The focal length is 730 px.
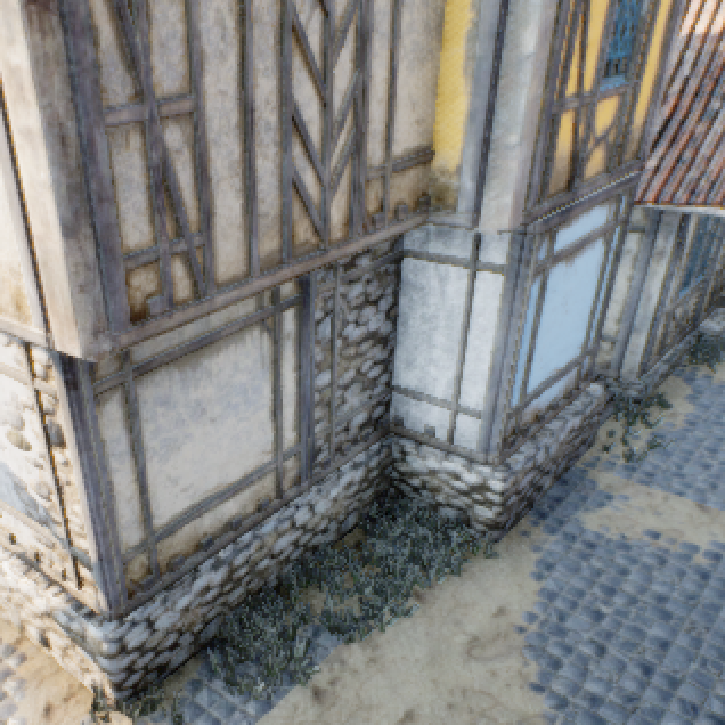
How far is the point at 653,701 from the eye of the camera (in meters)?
7.51

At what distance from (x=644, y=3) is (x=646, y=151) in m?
2.14

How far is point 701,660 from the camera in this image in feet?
26.6

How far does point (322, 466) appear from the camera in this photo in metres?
9.11

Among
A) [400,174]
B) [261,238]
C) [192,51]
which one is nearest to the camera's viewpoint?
[192,51]

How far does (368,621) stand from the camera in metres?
8.26

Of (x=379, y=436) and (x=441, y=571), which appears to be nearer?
(x=441, y=571)

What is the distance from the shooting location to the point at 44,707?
6.67m

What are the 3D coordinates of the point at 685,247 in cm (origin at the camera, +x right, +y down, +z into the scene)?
(495, -163, 1326)

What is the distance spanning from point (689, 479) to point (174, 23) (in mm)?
9567

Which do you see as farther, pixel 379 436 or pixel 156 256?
pixel 379 436

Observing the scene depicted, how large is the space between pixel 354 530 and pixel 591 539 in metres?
3.07

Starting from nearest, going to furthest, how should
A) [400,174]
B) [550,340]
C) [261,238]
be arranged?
1. [261,238]
2. [400,174]
3. [550,340]

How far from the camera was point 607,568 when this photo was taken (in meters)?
9.44

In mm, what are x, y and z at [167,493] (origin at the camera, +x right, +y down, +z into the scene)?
(-1916, 1292, 6867)

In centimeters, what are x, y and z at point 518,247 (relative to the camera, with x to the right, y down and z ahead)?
(158, -113, 863)

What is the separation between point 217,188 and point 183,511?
321 centimetres

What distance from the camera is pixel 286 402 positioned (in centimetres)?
819

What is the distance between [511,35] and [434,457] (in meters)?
4.77

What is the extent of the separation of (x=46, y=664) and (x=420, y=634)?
4.25 m

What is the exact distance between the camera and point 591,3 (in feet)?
27.1

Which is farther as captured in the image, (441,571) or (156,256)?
(441,571)

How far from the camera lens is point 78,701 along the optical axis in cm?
680
